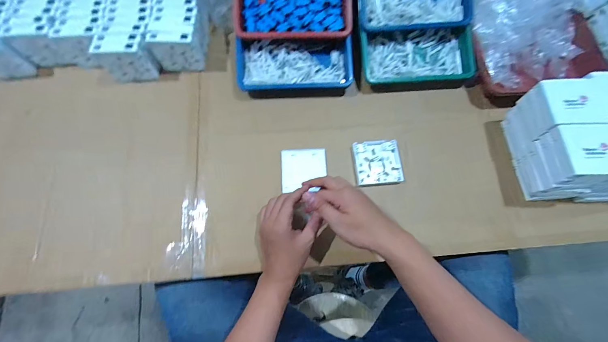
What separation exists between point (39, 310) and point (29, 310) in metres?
0.035

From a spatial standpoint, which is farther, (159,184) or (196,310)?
(159,184)

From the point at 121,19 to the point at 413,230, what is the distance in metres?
0.725

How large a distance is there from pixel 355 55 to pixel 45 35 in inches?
23.67

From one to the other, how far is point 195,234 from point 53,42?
0.478m

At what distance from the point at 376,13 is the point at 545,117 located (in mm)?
368

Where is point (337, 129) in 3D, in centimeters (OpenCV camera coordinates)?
(7.9, -10.0, 62.9)

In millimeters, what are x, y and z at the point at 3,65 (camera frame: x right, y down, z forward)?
(-603, -212, 531)

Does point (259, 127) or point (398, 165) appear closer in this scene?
point (398, 165)

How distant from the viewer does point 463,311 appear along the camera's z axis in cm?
32.6

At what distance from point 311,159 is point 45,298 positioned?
128.6 cm

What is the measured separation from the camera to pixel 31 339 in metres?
1.036

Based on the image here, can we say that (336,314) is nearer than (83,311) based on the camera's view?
Yes

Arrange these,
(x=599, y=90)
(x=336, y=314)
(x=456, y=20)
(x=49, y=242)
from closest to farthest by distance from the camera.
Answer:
1. (x=599, y=90)
2. (x=49, y=242)
3. (x=456, y=20)
4. (x=336, y=314)

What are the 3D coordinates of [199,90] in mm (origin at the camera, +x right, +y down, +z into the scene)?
(-222, -172, 565)

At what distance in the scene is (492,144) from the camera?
21.56 inches

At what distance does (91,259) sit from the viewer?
19.77 inches

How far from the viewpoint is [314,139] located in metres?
0.641

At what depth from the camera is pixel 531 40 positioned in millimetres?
575

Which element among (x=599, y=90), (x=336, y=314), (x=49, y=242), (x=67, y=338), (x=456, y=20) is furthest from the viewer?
(x=67, y=338)

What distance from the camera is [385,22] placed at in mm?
561

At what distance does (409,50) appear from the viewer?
58.1cm

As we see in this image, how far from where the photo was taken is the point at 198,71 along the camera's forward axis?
582 millimetres
